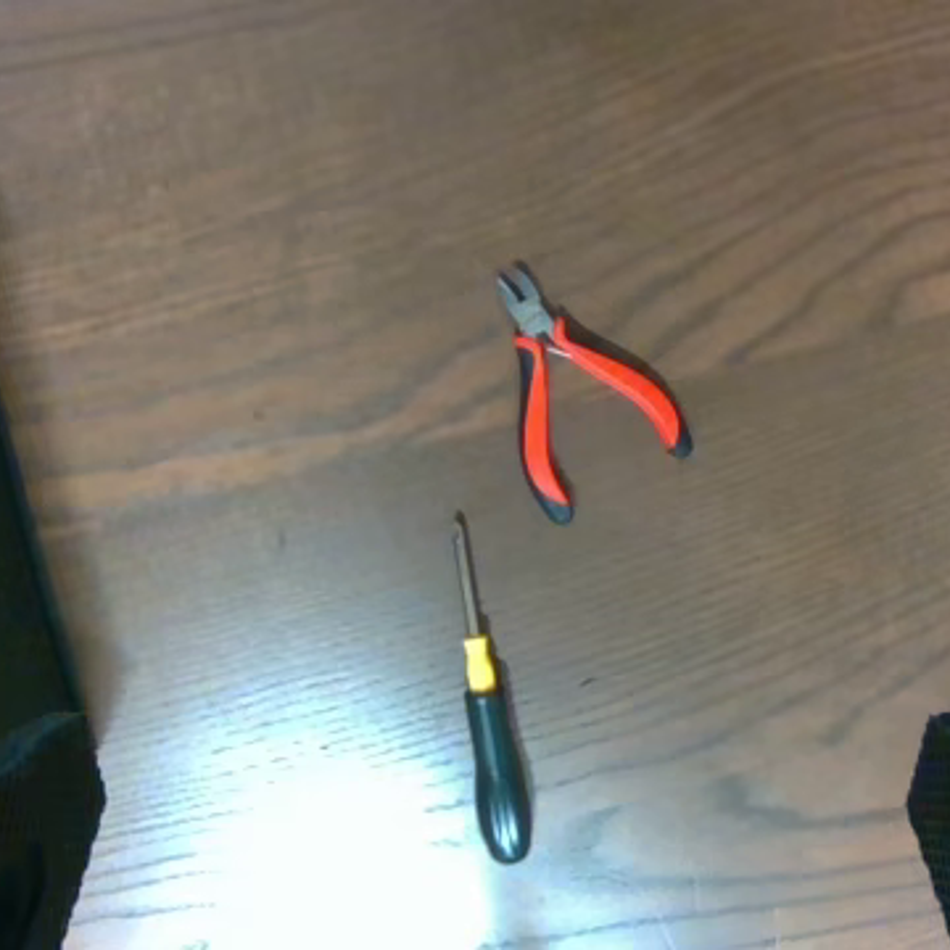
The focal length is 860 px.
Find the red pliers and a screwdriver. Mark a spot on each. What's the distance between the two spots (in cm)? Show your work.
Red pliers: at (544, 333), depth ≈ 36.6 cm
Screwdriver: at (497, 761), depth ≈ 36.9 cm
Difference across the image ≈ 18.5 cm
Depth difference = 36.9 - 36.6 = 0.3 cm
Total distance = √(difference across the image² + depth difference²) = √(18.5² + 0.3²) = 18.5 cm
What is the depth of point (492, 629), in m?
0.38
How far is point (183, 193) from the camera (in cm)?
36.6
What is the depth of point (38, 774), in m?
0.08
